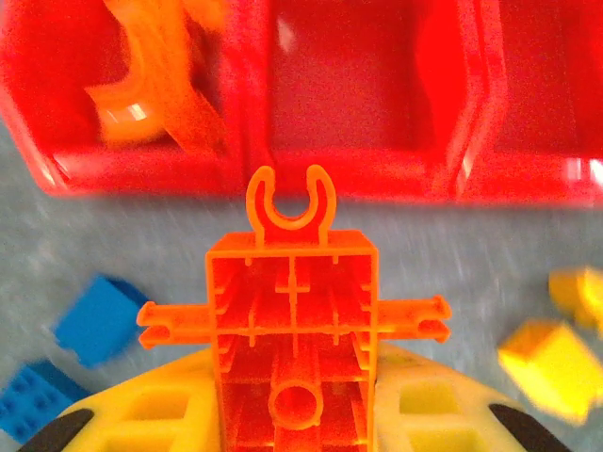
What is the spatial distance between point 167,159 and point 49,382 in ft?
0.461

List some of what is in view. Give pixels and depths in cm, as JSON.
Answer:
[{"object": "orange brick", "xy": [292, 311], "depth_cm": 6.9}]

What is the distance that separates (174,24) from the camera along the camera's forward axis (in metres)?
0.220

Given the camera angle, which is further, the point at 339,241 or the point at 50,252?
the point at 50,252

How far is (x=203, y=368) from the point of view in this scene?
0.254 feet

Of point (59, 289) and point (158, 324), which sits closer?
point (158, 324)

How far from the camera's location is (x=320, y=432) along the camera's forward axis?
0.241ft

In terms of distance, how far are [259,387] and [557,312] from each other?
242 millimetres

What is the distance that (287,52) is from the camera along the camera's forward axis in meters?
0.267

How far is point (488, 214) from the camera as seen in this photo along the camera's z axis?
253mm

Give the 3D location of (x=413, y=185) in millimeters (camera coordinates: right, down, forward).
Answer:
(68, -24, 218)

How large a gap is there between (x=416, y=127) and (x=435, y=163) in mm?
47

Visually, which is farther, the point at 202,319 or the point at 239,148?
the point at 239,148

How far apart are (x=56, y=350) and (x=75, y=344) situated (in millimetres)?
43

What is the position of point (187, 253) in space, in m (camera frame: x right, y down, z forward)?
(-0.071, 0.017, 0.240)

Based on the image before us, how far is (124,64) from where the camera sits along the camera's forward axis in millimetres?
258

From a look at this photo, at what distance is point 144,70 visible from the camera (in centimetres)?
21.7

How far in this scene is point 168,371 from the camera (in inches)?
3.02
